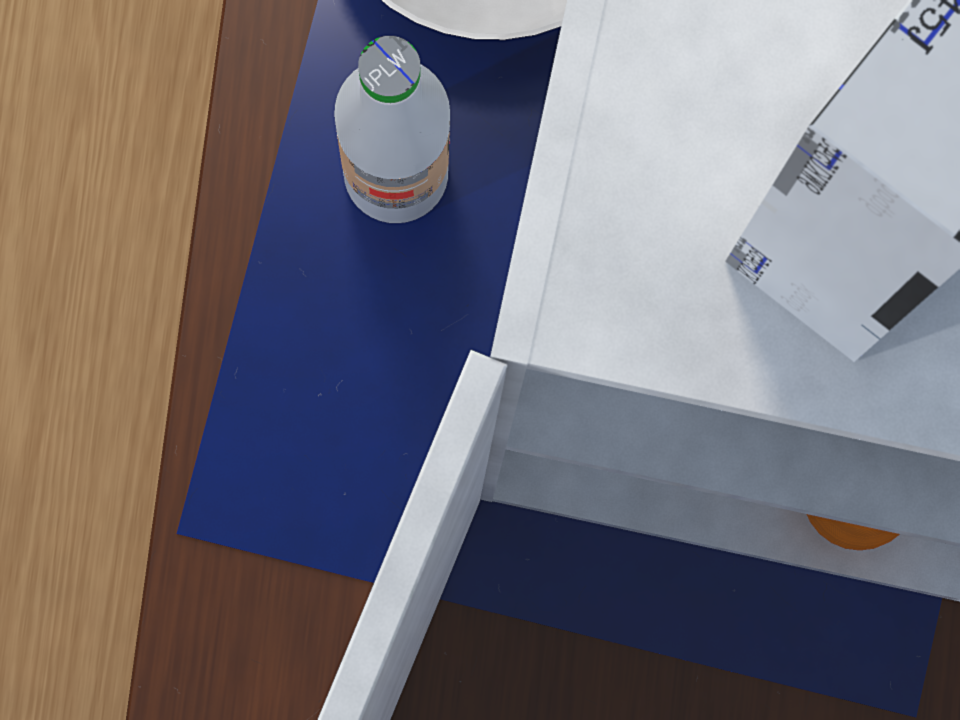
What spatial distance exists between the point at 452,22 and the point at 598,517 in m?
0.29

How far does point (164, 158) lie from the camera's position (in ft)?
6.97

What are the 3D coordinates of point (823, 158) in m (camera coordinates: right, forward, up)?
(0.098, 0.715, 0.057)

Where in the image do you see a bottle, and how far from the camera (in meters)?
[393,133], 1.274 meters

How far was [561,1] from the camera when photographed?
1.44 m

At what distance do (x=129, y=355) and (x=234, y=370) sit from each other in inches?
27.25

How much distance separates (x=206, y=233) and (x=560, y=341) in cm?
58.0

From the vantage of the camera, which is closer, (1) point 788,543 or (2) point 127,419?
(1) point 788,543

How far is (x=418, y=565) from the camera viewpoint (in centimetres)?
88.2

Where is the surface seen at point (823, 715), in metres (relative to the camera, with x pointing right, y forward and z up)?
(0.192, 1.406, -0.198)

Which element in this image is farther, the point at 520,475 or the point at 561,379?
the point at 520,475

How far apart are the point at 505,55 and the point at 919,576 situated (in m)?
0.38

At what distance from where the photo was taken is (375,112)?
1.25 meters

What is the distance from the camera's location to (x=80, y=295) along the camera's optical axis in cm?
210.7

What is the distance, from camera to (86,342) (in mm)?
2102

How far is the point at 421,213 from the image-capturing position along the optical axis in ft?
4.70

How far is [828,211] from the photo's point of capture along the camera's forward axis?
757 mm

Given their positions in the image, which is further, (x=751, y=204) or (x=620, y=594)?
(x=620, y=594)
